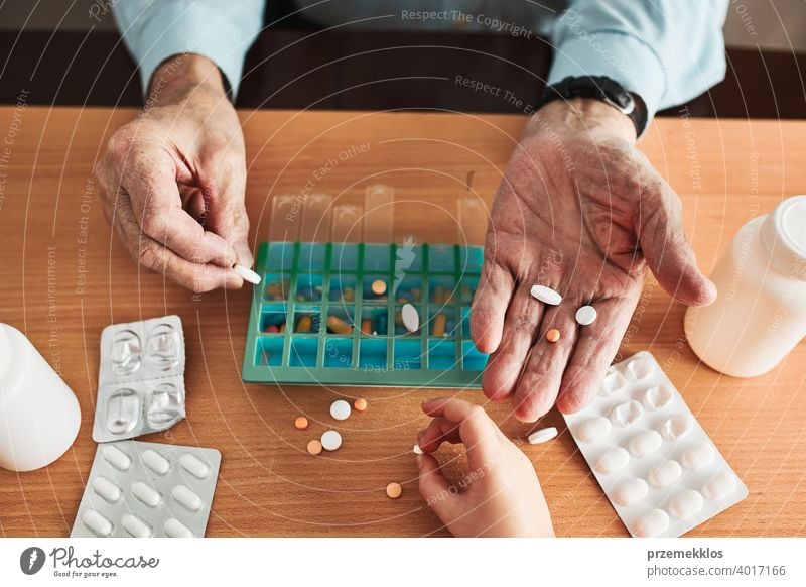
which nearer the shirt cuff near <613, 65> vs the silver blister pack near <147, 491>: silver blister pack
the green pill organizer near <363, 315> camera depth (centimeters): 62.7
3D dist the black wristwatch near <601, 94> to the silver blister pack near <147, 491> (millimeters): 440
